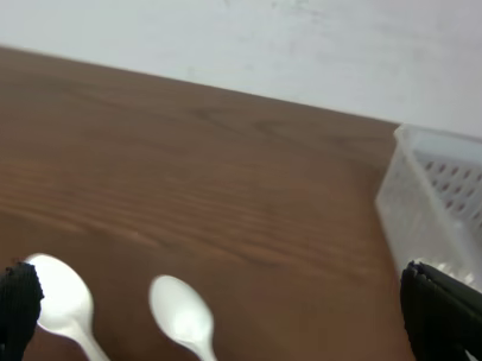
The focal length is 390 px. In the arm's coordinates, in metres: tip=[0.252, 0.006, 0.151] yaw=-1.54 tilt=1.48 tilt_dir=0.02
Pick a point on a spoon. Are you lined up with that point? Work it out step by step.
Spoon: pixel (183, 315)
Spot straight below the gripper: below the picture
Gap right in the picture ≈ 0.009 m
Gap up in the picture ≈ 0.102 m
Picture right, in the arm's axes = (cos(yaw), sin(yaw)) = (cos(-1.54), sin(-1.54)) = (0.031, -1.000)
Picture up, in the arm's axes = (-sin(yaw), cos(yaw)) = (1.000, 0.031)
Move = gap right · picture right + gap up · picture up = 0.009 · (0.031, -1.000) + 0.102 · (1.000, 0.031) = (0.102, -0.006) m
Target = tip + move = (0.252, 0.006) + (0.102, -0.006) = (0.354, 0.000) m
Distance to move = √(0.102² + (-0.006)²) = 0.102 m
Lined up (within 0.02 m)? 0.102 ≥ 0.02, so no
